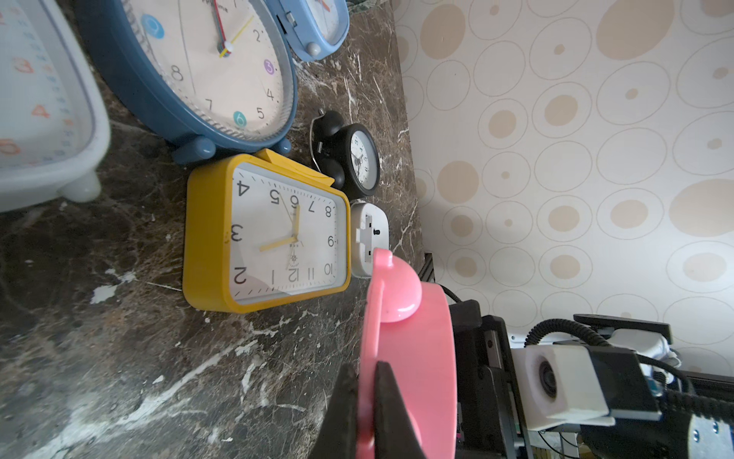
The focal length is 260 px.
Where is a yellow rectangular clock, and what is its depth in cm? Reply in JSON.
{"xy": [266, 244], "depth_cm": 19.3}
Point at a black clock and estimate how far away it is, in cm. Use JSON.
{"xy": [345, 153], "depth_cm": 27.4}
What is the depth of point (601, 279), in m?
0.59
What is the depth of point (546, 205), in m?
0.61
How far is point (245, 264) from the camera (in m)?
0.18
